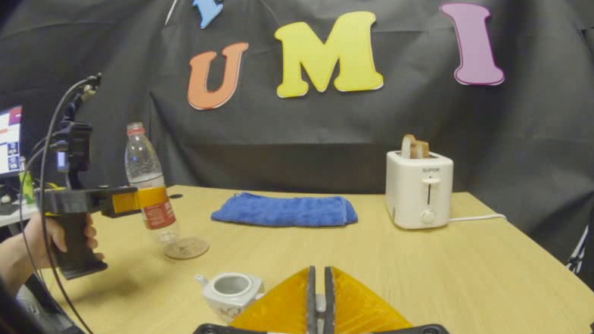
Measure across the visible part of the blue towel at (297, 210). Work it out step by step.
Physical size ~ 35.1 cm
Edges: (221, 207), (355, 213)
Apparent size = sqrt((355 - 221)**2 + (213 - 207)**2) = 134 px
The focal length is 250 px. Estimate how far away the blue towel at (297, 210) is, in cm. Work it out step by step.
Distance from the camera = focal length * physical size / apparent size = 250 * 35.1 / 134 = 65.5 cm
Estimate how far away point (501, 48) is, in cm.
47.4
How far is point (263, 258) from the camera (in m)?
0.411
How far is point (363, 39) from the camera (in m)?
0.658
